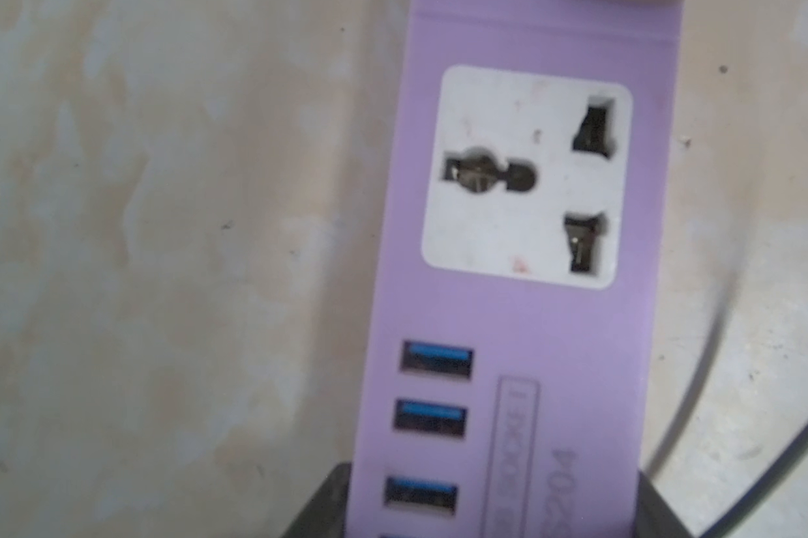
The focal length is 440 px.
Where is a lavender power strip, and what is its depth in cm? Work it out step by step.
Position in the image: (510, 327)
Edge pixels: (386, 201), (661, 230)
Apparent size = sqrt((661 - 386)**2 + (230 - 201)**2) = 277 px
Actual size ~ 4.3 cm
Distance from the camera = focal length * actual size / apparent size = 440 * 4.3 / 277 = 6.8 cm
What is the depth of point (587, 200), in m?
0.067
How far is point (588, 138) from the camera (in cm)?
7.0
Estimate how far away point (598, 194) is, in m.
0.067
